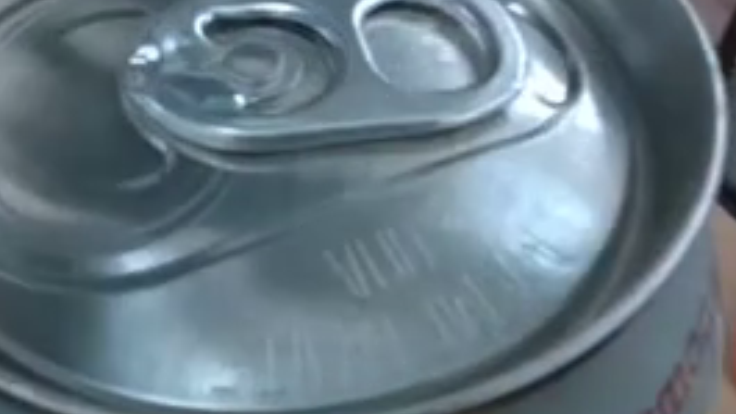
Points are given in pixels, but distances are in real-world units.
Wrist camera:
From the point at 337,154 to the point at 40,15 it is 28 mm.
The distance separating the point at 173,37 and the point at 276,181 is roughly 16 mm.
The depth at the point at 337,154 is 65 mm.
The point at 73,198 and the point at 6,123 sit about 9 mm from each other.
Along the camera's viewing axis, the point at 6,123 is 65 mm out.
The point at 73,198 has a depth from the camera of 61 mm.
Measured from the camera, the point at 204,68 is 68 mm away.
